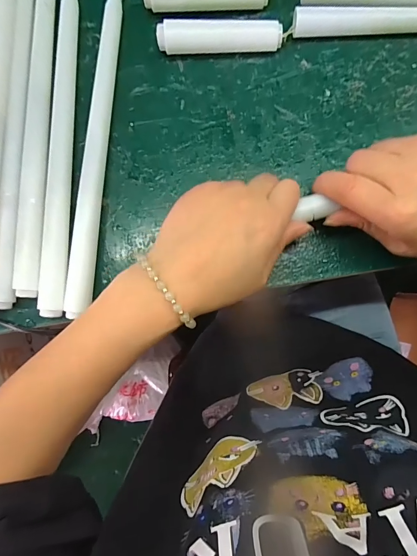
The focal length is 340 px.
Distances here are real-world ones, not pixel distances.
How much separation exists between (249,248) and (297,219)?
0.052m

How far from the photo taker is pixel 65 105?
27.4 centimetres

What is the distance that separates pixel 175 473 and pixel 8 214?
0.247 m

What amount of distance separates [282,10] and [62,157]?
0.642 ft

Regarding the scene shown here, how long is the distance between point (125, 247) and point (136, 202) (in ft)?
0.116

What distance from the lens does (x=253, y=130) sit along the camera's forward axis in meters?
0.272

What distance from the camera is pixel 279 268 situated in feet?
0.878

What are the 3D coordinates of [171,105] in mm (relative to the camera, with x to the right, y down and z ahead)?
(-27, -129, 276)

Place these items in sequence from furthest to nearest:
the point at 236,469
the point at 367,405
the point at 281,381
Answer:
the point at 281,381
the point at 367,405
the point at 236,469

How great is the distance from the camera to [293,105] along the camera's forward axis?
0.270m

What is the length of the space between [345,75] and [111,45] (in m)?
0.175

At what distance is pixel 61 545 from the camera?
0.643ft

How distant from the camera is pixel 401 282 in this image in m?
1.131

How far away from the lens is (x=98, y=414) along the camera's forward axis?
99.2 centimetres

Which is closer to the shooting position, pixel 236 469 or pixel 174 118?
pixel 236 469

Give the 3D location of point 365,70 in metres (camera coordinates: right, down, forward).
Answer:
(0.119, -0.153, 0.267)

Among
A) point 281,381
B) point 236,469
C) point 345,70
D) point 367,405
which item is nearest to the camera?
point 236,469

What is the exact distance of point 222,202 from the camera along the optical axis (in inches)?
8.46

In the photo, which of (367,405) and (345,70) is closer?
(345,70)

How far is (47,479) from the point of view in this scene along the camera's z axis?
227 millimetres

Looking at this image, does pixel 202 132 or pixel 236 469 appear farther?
pixel 202 132

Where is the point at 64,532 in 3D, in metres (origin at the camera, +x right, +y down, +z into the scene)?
(-0.091, 0.162, 0.207)

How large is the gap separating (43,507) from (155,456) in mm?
107
